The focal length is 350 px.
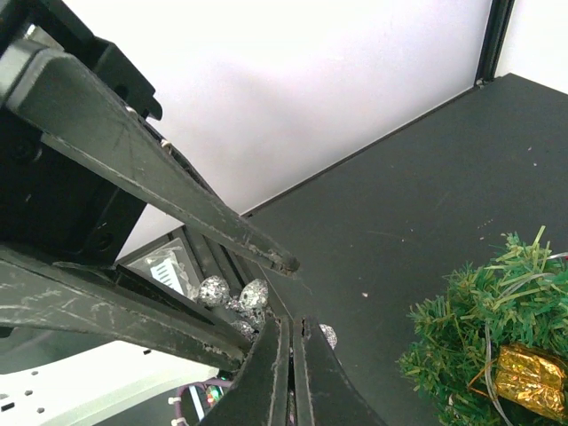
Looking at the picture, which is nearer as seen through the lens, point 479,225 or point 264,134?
point 479,225

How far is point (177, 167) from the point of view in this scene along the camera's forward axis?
0.282ft

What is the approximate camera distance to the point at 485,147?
642 mm

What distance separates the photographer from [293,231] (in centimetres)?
61.6

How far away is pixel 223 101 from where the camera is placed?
558 millimetres

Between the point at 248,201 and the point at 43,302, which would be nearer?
the point at 43,302

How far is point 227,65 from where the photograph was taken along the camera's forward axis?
1.719 ft

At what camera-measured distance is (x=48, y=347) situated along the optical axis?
563mm

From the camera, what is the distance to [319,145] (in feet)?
2.350

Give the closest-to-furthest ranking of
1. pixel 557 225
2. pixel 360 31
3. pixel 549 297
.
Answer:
pixel 549 297 → pixel 557 225 → pixel 360 31

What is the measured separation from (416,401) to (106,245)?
0.419 m

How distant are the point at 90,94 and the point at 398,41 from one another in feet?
2.269

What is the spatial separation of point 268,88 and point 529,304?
0.487 meters

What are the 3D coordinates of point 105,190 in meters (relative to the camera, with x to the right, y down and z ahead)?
(-0.063, -0.008, 0.123)

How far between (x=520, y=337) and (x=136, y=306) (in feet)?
0.734

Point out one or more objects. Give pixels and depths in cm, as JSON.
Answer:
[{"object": "gold gift box", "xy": [531, 380], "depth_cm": 20.2}]

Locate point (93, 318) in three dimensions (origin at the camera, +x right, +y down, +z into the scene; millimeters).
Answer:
(-43, 24, 79)

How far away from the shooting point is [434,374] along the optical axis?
252mm
